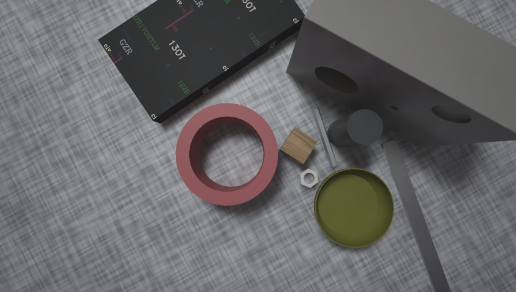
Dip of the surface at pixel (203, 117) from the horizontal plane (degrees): 0
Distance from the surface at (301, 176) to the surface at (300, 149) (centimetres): 4
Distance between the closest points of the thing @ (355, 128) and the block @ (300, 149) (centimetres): 2
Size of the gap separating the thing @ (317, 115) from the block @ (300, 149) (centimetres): 1
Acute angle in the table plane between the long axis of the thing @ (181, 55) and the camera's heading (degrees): 52
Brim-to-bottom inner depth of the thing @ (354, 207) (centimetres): 2
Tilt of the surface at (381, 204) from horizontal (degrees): 58
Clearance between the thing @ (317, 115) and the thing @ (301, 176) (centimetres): 2
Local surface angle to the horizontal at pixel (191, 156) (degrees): 88
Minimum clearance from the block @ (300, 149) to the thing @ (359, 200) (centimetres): 3
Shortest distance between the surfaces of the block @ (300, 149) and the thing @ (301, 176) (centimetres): 1
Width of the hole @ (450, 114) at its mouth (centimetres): 3
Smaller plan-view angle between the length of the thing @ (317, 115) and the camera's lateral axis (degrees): 72
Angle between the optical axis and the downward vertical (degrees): 2
